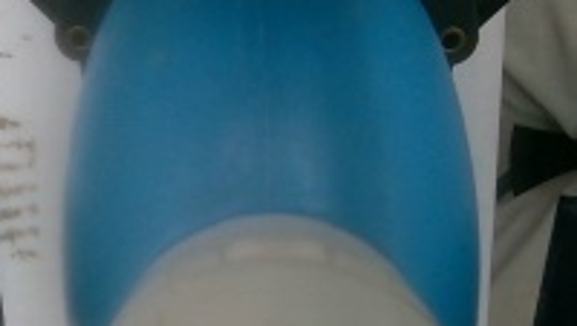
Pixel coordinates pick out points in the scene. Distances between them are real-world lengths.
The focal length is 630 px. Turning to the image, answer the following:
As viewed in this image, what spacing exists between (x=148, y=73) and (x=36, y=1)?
5.7 centimetres

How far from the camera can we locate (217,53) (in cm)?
6.0

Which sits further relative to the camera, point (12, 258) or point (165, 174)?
point (12, 258)

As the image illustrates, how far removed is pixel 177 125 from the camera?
0.06 metres

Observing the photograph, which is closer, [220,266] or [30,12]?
[220,266]

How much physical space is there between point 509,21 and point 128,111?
0.42 meters

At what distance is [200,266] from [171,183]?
0.041 feet

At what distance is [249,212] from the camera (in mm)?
52

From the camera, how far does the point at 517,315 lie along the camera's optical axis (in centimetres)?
45.3

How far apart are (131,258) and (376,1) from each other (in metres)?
0.04

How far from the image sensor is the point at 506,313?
455 millimetres

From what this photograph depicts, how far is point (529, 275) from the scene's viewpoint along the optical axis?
1.501ft

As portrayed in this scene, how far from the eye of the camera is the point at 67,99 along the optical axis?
0.30 m

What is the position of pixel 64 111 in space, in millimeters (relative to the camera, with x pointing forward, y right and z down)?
(298, -110, -26)

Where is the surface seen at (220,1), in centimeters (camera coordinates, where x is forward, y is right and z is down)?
(6.4, -0.7, -1.6)

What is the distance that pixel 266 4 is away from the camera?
2.52 inches

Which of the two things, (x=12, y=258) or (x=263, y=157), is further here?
(x=12, y=258)

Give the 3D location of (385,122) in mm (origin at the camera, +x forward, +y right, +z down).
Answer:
(60, 9, -4)

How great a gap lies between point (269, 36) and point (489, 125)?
0.27 meters

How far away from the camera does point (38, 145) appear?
29.9 centimetres

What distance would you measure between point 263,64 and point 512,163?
53.5cm
